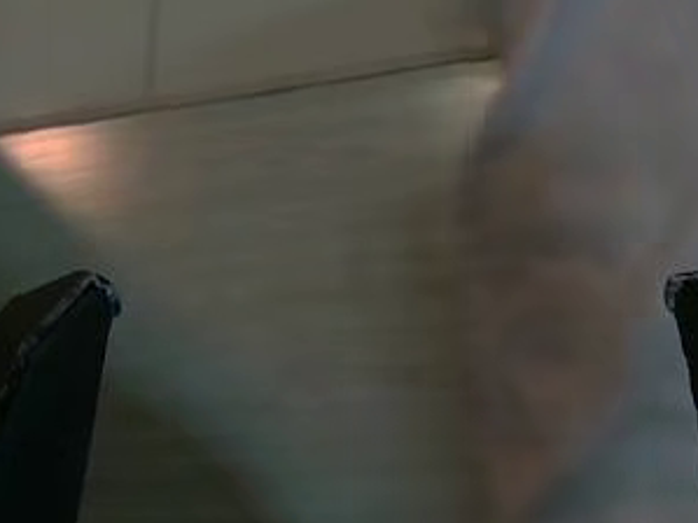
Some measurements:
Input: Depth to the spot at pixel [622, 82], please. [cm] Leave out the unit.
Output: 28.8
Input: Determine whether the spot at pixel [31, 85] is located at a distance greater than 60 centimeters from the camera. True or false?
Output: true
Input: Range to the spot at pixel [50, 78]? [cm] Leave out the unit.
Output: 91.1
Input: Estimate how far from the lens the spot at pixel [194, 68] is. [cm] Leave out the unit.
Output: 87.0
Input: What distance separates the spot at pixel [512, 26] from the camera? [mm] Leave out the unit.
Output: 320
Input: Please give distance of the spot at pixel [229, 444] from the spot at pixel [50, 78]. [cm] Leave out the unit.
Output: 39.8
